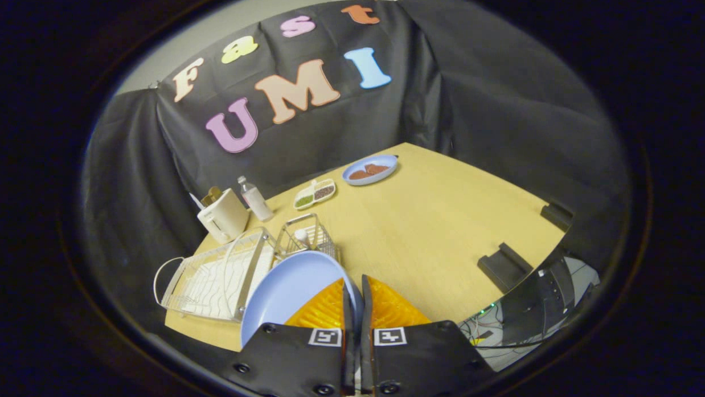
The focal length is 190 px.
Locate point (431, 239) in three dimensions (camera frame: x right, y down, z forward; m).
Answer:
(0.148, 0.087, 0.320)

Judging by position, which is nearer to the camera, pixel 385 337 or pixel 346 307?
pixel 385 337

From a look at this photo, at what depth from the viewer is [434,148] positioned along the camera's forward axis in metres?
0.872

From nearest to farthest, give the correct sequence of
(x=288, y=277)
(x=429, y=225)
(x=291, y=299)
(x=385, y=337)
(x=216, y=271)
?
(x=385, y=337) → (x=291, y=299) → (x=288, y=277) → (x=429, y=225) → (x=216, y=271)

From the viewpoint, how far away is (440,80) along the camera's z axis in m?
0.714

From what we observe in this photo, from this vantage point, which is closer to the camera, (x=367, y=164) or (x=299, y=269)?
(x=299, y=269)

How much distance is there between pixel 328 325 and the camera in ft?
0.240

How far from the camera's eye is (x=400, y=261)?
30.7cm

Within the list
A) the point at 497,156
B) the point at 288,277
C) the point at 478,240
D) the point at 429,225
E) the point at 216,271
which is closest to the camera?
the point at 288,277

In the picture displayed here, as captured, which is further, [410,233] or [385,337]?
[410,233]

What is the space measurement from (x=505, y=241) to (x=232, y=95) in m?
1.232

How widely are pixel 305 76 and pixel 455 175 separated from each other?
820 mm

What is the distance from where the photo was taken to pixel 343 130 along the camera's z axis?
84.5 centimetres

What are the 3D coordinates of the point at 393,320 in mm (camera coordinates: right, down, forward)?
(21, 73, 76)

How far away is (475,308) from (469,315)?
14 millimetres

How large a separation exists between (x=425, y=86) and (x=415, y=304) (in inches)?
40.31

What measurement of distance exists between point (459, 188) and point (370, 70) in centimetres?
76.8

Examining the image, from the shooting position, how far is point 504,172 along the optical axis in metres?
0.674

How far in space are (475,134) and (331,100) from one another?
73.6 centimetres

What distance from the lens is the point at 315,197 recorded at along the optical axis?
2.034 feet

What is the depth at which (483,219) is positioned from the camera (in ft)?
1.002

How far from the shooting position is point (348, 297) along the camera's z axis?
102 millimetres

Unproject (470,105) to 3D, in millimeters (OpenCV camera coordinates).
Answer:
(575, -542, 671)
